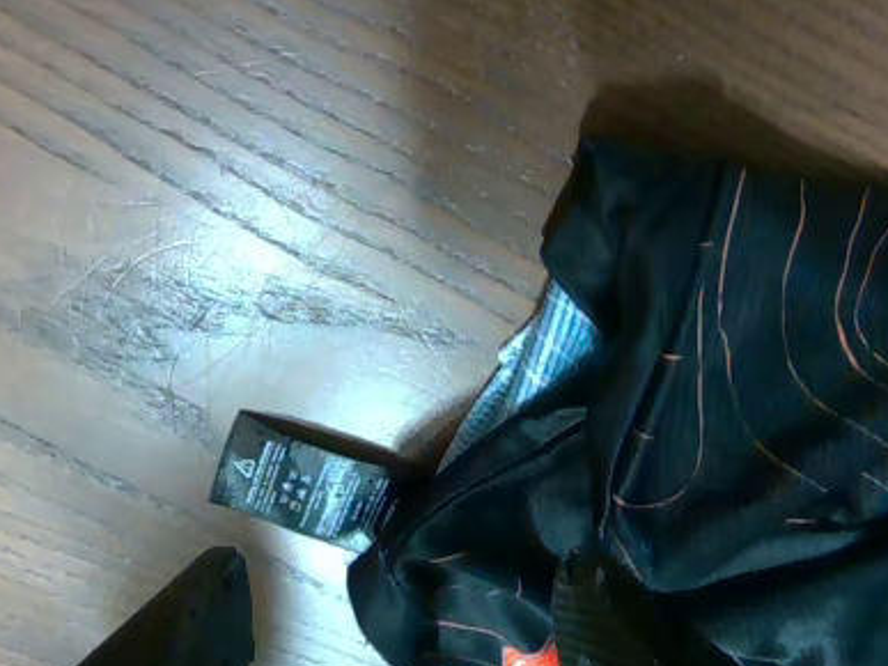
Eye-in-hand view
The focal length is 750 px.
> How far forward must the end effector still travel before its fingertips come level with the black cloth at (811,412), in cm?
The black cloth at (811,412) is 6.9 centimeters ahead.
> For the next grasp on the black cloth at (811,412), shift left or shift right?
I'm going with right.
